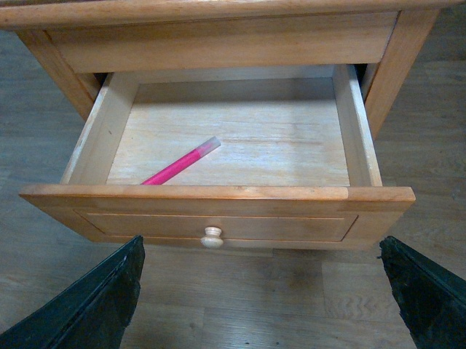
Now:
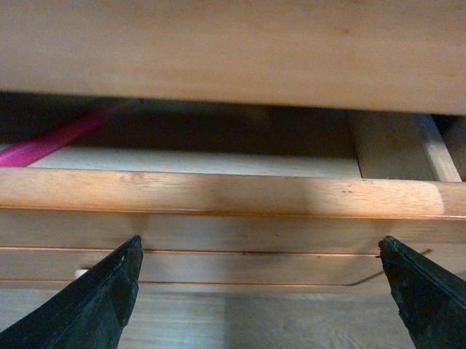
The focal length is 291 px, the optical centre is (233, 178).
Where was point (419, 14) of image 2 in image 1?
[315, 38]
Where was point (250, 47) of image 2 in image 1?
[276, 49]
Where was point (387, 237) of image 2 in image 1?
on the gripper
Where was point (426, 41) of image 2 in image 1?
[321, 43]
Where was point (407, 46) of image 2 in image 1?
[317, 45]
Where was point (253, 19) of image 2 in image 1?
[276, 42]
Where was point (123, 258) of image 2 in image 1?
on the gripper
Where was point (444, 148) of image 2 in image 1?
[355, 81]
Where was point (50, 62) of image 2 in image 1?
[223, 57]
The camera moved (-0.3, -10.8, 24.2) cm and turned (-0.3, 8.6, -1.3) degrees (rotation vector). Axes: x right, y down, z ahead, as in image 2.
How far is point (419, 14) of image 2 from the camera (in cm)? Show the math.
Match in image 1: (315, 38)
Lens distortion: small
Corrected for the turn = (315, 38) rotated by (0.3, -8.6, 1.3) degrees = (273, 42)
Shift in x = 273 - 419 = -146 px
Pixels from centre = 273 - 233 = 40 px
Depth = (focal length * move right - pixels from centre * move ahead) / shift = (291 * (-0.3) - 40 * 24.2) / (-146) = (-87.3 - 968) / (-146) = -1055.3 / (-146) = 7.2 cm
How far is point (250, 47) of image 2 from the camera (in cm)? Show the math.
Match in image 1: (276, 49)
Lens distortion: small
Corrected for the turn = (276, 49) rotated by (0.3, -8.6, 1.3) degrees = (235, 49)
Shift in x = 235 - 250 = -15 px
Pixels from centre = 235 - 233 = 2 px
Depth = (focal length * move right - pixels from centre * move ahead) / shift = (291 * (-0.3) - 2 * 24.2) / (-15) = (-87.3 - 48.4) / (-15) = -135.7 / (-15) = 9.0 cm
